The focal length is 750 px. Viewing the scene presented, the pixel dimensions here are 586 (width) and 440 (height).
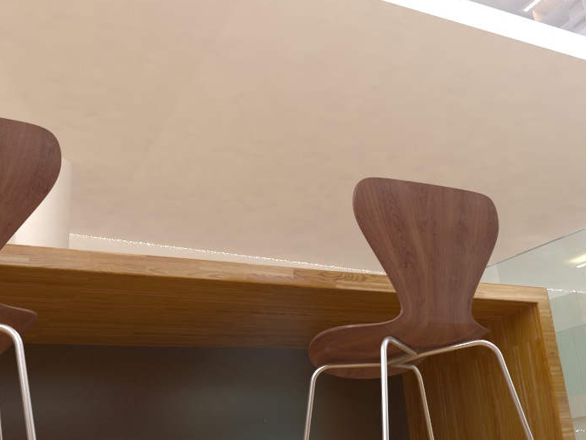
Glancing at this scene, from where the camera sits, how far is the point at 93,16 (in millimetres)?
4896

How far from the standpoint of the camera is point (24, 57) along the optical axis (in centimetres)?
522

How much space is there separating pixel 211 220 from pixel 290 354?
5539 mm

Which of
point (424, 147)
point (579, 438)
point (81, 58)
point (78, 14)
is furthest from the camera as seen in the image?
point (424, 147)

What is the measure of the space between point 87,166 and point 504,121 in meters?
3.67

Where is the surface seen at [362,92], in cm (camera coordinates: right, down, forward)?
(55, -101, 592)

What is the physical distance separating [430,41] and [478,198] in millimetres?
3834

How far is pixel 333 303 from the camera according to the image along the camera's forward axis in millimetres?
2040

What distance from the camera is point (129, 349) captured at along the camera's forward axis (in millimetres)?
2350

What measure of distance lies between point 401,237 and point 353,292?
1.36 ft

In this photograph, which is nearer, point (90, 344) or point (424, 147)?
point (90, 344)

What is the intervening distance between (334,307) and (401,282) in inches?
22.2

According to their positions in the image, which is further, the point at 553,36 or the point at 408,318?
the point at 553,36

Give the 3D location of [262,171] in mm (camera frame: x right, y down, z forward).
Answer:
(-281, -458, 7078)

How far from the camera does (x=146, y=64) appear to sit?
17.8 ft

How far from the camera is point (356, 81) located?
578 cm

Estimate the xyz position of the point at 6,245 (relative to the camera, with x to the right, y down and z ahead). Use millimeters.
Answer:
(-586, 53, 1568)

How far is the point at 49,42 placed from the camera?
201 inches

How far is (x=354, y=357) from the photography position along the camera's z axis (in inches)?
66.8

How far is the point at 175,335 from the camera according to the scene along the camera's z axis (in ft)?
7.43

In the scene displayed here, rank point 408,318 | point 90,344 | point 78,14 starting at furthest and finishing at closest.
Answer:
point 78,14 > point 90,344 > point 408,318

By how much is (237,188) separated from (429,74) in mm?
2466

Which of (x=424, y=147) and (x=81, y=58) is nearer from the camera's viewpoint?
(x=81, y=58)
